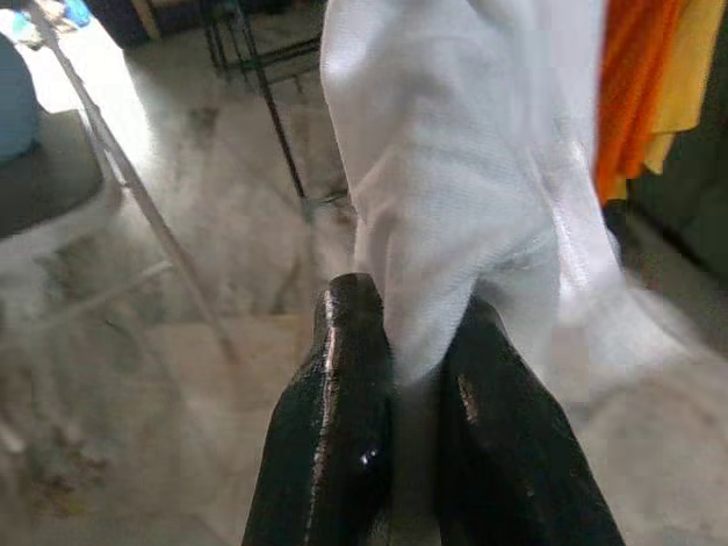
Query: Along the viewing direction, how far away is pixel (653, 278)? Tell me briefly.
Result: About 94.8 centimeters from the camera.
Query: Based on this photo, what's the distance between pixel (298, 250) and pixel (653, 278)? Tell me briefly.
Result: Looks like 74.8 centimeters.
Query: quick q: pixel (247, 390) farther from cam than pixel (398, 432)?
Result: Yes
Query: Pixel (298, 250) is how far from the camera? Tell me briefly.
Result: Depth: 106.5 centimeters.
Query: Checking: how far is pixel (607, 423) from my camera right now? Tell me briefly.
Result: The depth is 80.5 centimeters.
Query: Pixel (488, 193) — depth? Tell me briefly.
Result: Depth: 7.3 centimeters.
Query: what is distance of pixel (380, 388) to the camera
Tell me briefly.
Result: Roughly 5.9 centimeters.
Query: Quick check: how far is pixel (380, 388) from pixel (398, 432)? Tell me briefly.
Result: 1.0 centimeters or so.
